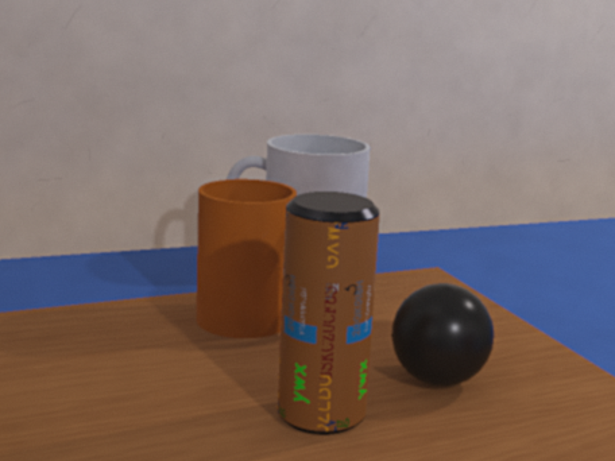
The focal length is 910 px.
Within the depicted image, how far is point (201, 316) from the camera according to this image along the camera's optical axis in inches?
26.38

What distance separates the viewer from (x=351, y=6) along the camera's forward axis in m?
1.026

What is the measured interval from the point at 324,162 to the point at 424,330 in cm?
22.3

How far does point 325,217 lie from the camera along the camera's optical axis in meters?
0.491

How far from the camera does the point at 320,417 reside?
0.523m

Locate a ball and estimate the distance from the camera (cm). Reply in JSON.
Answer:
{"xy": [443, 334], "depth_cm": 56.2}

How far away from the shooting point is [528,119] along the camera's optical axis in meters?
1.153

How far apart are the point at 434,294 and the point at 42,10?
54.8cm

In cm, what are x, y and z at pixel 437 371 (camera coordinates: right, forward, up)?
(8.1, 56.9, -8.8)

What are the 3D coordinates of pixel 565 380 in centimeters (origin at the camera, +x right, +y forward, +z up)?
(17.5, 61.2, -10.2)

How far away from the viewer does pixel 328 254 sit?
495mm

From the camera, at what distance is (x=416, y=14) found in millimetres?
1056

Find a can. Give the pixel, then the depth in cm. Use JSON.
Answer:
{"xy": [327, 310], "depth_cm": 50.4}

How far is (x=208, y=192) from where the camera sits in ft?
2.219
